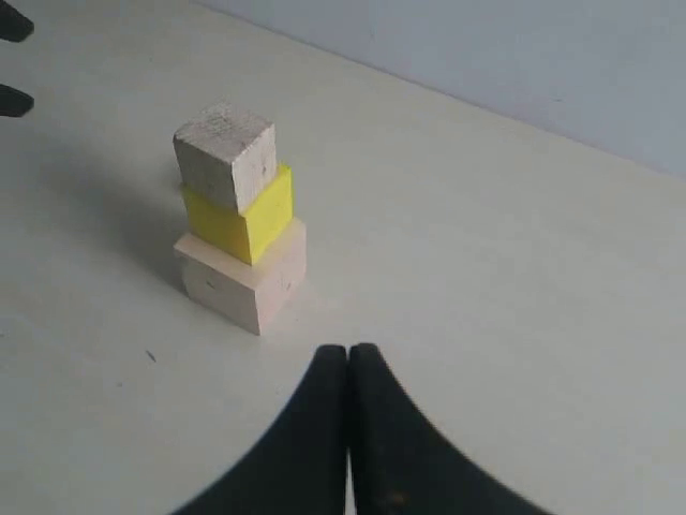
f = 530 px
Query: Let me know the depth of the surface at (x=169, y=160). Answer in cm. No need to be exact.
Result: 62 cm
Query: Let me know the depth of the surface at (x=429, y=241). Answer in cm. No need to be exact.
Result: 56 cm
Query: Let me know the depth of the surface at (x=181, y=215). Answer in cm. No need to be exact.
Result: 57 cm
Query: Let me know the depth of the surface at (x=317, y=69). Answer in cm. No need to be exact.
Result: 74 cm
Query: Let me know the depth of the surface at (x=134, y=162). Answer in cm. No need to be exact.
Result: 61 cm
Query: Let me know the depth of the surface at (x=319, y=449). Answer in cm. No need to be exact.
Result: 8 cm
